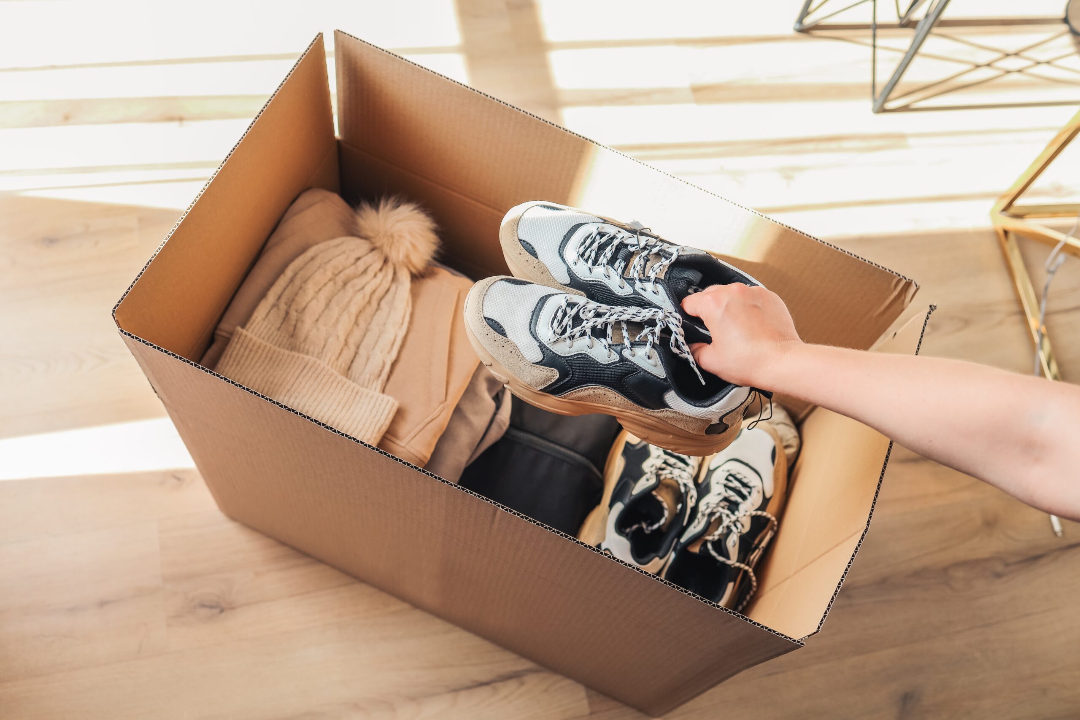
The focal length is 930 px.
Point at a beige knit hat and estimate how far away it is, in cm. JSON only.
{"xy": [337, 323], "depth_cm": 99.9}
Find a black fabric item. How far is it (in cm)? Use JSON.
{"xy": [546, 465], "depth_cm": 104.8}
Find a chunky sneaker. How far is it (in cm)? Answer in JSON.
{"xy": [602, 363], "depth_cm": 89.8}
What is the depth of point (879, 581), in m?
1.168
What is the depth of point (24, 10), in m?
1.389
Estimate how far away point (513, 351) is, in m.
0.925
